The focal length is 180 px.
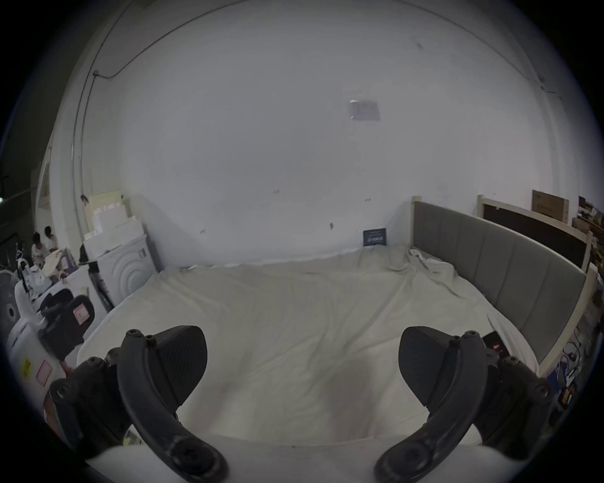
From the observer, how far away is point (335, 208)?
3.813 feet

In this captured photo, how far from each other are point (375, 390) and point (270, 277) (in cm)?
73.4

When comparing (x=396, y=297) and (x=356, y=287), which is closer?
(x=396, y=297)

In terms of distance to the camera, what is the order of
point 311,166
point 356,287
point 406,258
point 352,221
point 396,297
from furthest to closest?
point 352,221 > point 311,166 > point 406,258 > point 356,287 > point 396,297

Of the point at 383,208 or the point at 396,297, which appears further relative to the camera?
the point at 383,208

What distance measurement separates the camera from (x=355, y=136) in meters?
1.00

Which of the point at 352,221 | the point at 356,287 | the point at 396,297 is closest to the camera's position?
the point at 396,297

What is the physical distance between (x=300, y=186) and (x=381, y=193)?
1.800ft

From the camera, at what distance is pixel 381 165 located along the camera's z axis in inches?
41.50

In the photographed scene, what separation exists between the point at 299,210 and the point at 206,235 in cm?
74.1

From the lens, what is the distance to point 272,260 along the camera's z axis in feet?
3.84

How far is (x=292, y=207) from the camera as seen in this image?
1.17 metres

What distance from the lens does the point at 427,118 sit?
0.90 m

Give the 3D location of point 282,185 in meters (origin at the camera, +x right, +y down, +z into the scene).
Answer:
(-0.126, -0.366, 1.130)

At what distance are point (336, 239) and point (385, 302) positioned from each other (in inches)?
26.34

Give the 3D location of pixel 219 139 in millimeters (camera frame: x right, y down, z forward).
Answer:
(-577, -717, 1036)

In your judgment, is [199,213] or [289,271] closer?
[289,271]

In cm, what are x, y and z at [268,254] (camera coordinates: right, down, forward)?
(-24.5, 9.3, 128.2)

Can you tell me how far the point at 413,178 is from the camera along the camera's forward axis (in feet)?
3.48

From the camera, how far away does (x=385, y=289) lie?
683mm

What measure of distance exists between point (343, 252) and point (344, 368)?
0.83m

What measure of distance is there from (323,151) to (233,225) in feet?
2.64

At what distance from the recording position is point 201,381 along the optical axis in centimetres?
37.2
